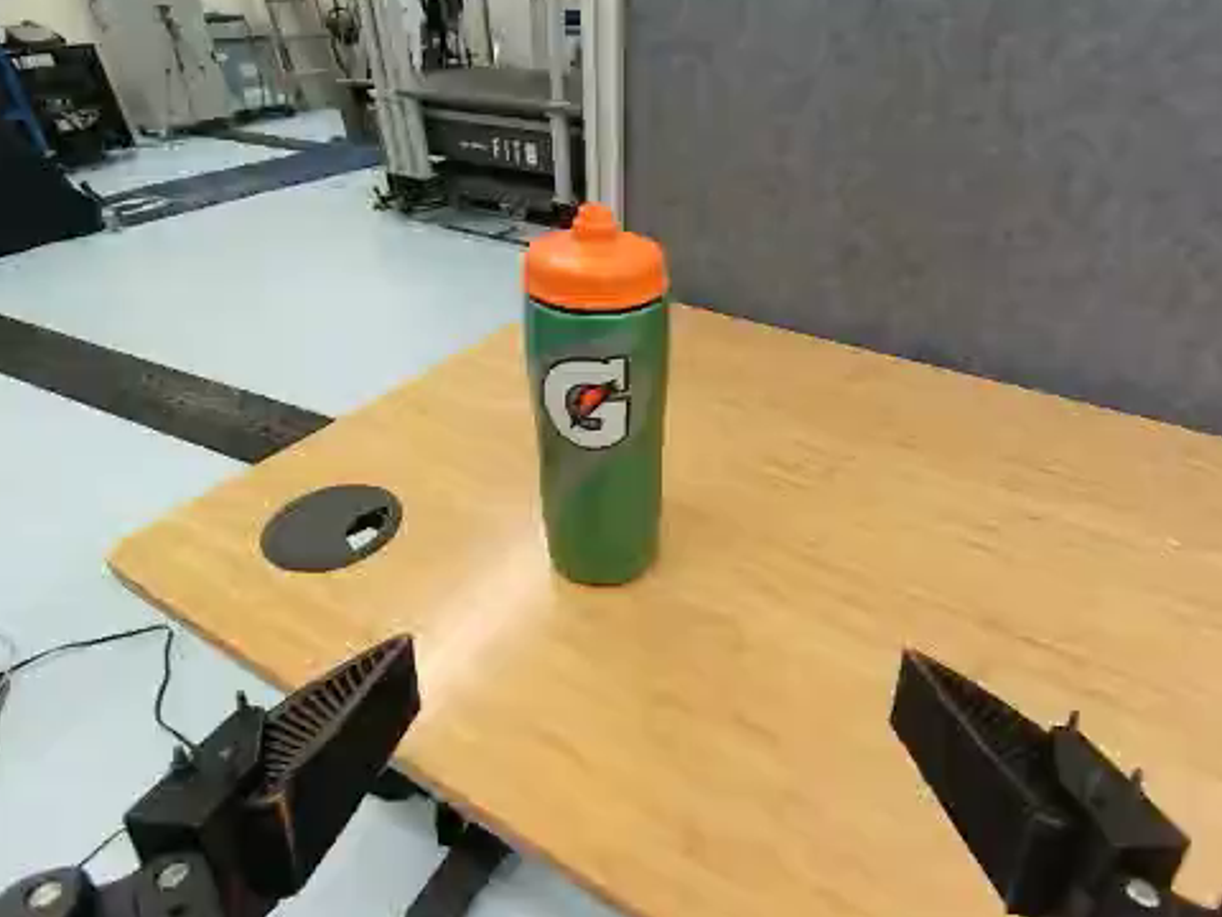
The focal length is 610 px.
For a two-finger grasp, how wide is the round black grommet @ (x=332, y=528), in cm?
It's about 9.4 cm across.
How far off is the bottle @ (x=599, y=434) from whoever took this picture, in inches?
12.5 in from the camera.
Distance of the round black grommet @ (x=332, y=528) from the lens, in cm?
Around 43.3 cm.
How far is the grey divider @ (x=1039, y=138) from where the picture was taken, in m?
Depth: 0.525 m.
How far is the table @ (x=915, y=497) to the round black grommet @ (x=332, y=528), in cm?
Close to 44.1 cm.
